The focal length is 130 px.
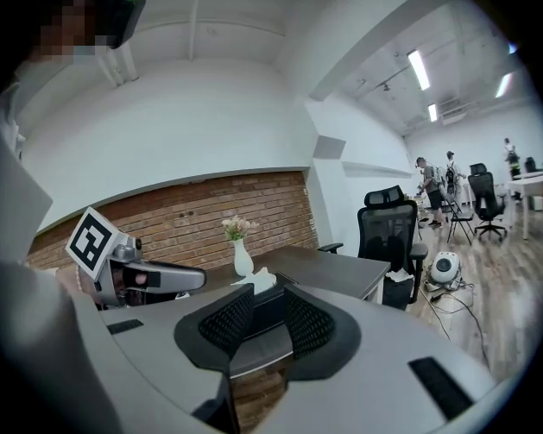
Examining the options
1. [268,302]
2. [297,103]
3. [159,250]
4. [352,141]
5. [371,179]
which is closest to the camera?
[268,302]

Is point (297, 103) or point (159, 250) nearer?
point (159, 250)

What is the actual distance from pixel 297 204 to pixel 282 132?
0.699 meters

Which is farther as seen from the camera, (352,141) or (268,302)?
(352,141)

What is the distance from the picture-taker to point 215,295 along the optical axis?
8.0 cm

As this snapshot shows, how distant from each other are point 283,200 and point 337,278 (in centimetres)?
83.8

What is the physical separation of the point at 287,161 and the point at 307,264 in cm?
84.4

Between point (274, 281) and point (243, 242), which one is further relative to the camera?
point (243, 242)

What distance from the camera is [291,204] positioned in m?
1.200

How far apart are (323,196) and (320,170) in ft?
0.830

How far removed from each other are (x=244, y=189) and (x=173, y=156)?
0.583 m

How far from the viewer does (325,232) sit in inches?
46.16

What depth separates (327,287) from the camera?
0.400 metres

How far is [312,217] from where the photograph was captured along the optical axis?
1.272 m

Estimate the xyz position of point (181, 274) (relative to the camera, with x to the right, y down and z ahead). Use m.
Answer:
(-0.111, 0.071, 0.134)

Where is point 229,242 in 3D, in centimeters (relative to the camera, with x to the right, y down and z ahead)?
(-31.9, 19.5, 94.6)

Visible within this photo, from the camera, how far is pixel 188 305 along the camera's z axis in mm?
60

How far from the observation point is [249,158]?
3.083ft

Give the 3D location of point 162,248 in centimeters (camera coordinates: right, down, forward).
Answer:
(-77.1, 22.2, 74.7)

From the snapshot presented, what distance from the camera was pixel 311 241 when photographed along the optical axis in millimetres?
1244

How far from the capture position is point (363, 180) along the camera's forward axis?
185.1 centimetres

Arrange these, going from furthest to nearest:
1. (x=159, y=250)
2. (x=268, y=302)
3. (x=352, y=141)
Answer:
(x=352, y=141) → (x=159, y=250) → (x=268, y=302)

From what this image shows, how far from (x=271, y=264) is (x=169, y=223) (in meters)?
0.768
